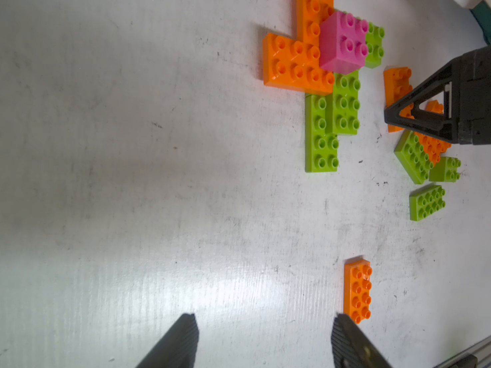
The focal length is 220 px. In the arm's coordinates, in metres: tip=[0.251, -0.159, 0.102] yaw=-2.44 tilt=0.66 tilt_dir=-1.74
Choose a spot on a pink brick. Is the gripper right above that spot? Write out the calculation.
Pink brick: pixel (343, 41)
Where the gripper would land: (205, 262)
Error right in the picture ≈ 0.091 m
Error up in the picture ≈ 0.154 m
Picture right, in the arm's axes = (cos(yaw), sin(yaw)) = (cos(-2.44), sin(-2.44)) = (-0.764, -0.645)
Picture up, in the arm's axes = (-sin(yaw), cos(yaw)) = (0.645, -0.764)
Move = error right × picture right + error up × picture up = 0.091 × (-0.764, -0.645) + 0.154 × (0.645, -0.764) = (0.030, -0.176) m
Target = tip + move = (0.251, -0.159) + (0.030, -0.176) = (0.281, -0.335) m
Length of the move = √(0.030² + (-0.176)²) = 0.179 m
Lined up (within 0.02 m)? 0.179 ≥ 0.02, so no
